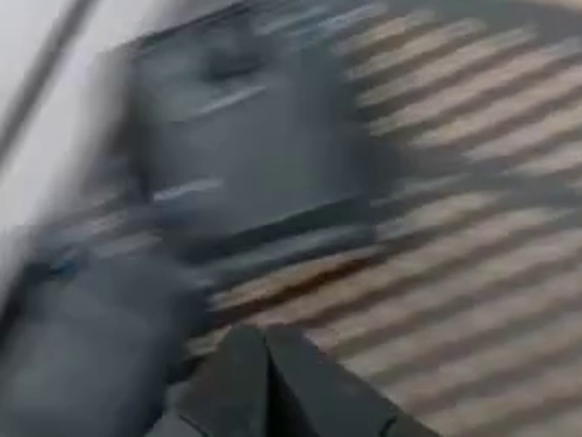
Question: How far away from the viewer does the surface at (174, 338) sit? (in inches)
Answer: That's 7.0 in.

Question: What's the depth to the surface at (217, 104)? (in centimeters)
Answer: Looks like 20.7 cm.

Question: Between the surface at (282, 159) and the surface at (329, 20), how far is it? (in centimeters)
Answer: roughly 4.6 cm

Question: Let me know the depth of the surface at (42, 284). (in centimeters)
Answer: Depth: 19.4 cm.

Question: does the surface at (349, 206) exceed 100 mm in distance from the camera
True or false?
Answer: True.

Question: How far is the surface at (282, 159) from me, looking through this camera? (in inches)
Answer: That's 7.7 in.

